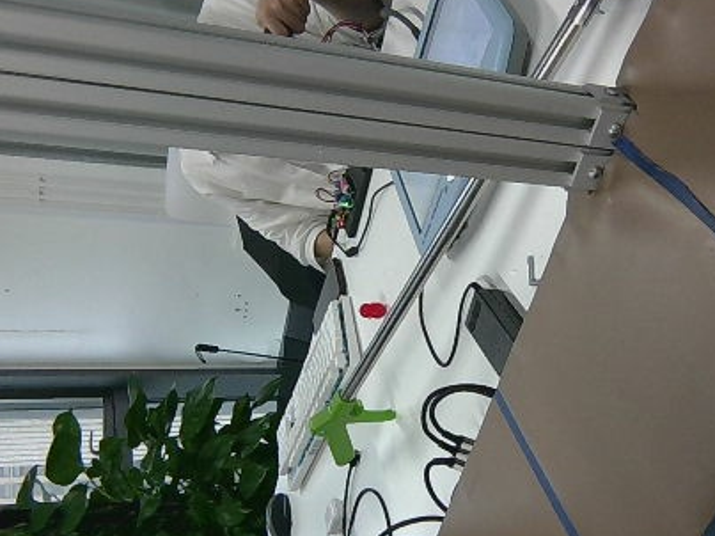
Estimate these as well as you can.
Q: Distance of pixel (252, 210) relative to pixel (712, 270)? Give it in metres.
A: About 1.352 m.
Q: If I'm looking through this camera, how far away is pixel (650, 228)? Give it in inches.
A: The depth is 19.7 in.
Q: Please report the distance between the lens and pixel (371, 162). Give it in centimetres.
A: Its depth is about 49.4 cm.
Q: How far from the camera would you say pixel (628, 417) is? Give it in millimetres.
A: I'd estimate 511 mm.
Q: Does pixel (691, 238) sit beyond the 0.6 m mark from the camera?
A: No
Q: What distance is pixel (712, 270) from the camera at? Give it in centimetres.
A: About 44.8 cm.
